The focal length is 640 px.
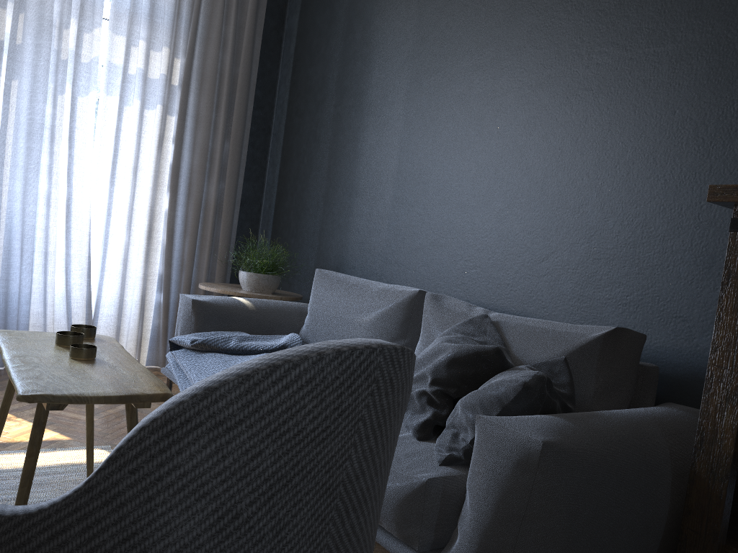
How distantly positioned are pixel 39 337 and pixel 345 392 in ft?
4.74

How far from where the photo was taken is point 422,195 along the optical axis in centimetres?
307

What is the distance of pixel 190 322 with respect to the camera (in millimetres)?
3000

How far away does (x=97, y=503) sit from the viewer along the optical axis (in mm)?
652

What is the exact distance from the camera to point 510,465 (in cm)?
132

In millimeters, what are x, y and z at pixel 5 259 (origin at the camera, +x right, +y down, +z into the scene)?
(-1996, -149, 3508)

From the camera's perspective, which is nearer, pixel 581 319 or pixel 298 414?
pixel 298 414

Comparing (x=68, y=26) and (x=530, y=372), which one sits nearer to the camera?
(x=530, y=372)

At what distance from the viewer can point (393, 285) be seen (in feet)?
9.13

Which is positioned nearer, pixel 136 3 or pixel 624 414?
pixel 624 414

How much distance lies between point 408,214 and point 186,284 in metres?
1.70

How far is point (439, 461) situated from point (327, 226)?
2.37 meters

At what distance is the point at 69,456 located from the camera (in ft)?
7.87

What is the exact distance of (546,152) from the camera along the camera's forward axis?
246 centimetres

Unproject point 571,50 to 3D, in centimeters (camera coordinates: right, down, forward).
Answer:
(76, -89, 240)

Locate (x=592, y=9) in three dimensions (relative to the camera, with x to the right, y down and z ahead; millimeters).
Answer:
(818, -1016, 2336)

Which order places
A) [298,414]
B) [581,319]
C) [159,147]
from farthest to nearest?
[159,147], [581,319], [298,414]

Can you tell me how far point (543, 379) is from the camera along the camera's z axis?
1576mm

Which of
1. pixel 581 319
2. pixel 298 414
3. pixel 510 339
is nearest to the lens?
pixel 298 414

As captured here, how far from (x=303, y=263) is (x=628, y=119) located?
7.47 feet

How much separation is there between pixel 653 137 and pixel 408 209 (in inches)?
50.9

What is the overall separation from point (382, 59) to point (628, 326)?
6.77 ft

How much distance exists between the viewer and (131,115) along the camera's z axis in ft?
12.5
